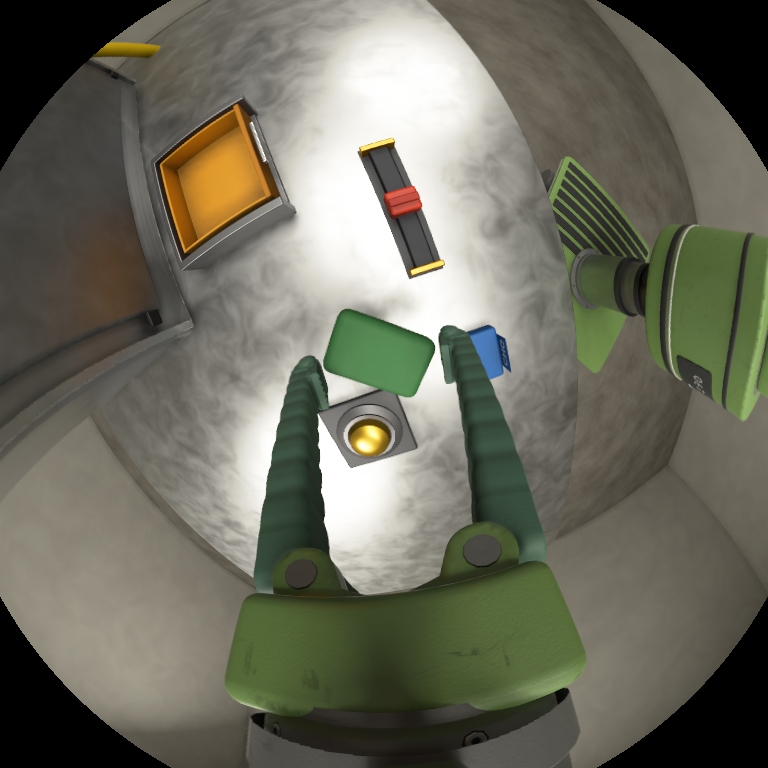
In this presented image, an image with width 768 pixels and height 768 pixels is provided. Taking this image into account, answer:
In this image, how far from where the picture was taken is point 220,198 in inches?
9.40

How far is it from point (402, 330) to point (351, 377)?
0.185 feet

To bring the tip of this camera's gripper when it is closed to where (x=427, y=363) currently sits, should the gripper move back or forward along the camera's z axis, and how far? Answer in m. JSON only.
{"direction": "back", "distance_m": 0.020}

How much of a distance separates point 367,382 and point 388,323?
51mm

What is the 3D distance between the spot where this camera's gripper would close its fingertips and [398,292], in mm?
131

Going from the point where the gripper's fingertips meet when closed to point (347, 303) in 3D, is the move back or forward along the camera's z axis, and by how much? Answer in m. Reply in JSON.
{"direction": "forward", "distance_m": 0.091}

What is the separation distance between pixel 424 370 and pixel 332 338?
0.259 feet

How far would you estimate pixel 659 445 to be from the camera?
5.665 ft

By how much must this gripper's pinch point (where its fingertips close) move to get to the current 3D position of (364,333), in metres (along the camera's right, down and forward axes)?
(-0.013, -0.019, -0.033)

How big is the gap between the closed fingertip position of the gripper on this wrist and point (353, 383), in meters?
0.14

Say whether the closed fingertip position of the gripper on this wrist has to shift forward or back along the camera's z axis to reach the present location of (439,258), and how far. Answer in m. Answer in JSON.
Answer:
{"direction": "forward", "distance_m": 0.070}

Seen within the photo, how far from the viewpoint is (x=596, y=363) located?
733mm

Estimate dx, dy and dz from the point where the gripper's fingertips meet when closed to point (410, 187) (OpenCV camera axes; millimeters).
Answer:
(32, -200, 5)

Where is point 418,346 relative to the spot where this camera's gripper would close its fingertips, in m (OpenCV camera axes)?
(0.030, -0.010, -0.027)

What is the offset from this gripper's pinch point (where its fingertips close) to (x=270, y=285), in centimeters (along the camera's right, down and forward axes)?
(-14.6, -11.0, 7.5)

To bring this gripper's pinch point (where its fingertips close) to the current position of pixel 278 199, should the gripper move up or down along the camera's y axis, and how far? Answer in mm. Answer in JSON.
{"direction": "up", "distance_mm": 177}

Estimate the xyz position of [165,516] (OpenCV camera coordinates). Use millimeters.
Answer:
(-2290, 1389, 1852)

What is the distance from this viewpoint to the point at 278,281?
0.31 metres

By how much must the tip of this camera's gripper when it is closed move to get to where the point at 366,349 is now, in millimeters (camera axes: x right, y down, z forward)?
(-11, -8, -27)

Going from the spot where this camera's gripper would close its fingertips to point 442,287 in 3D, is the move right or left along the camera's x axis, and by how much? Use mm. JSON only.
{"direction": "right", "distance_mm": 77}
